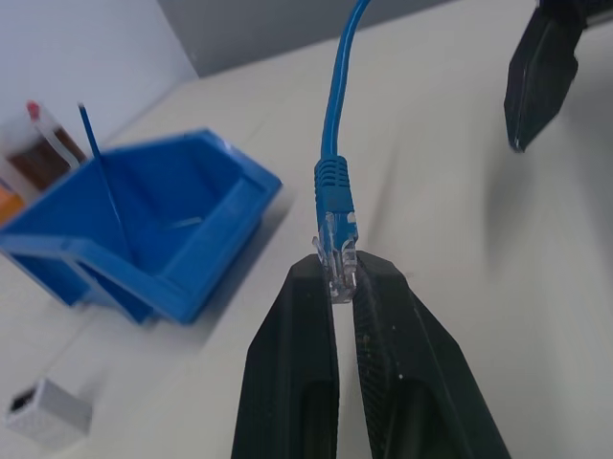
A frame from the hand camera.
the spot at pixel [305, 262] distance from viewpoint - 8.7 centimeters
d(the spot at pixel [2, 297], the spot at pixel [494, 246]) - 40.9 centimeters
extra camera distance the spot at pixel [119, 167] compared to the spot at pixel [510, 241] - 12.0 centimeters
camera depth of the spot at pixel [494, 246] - 18.6 centimeters
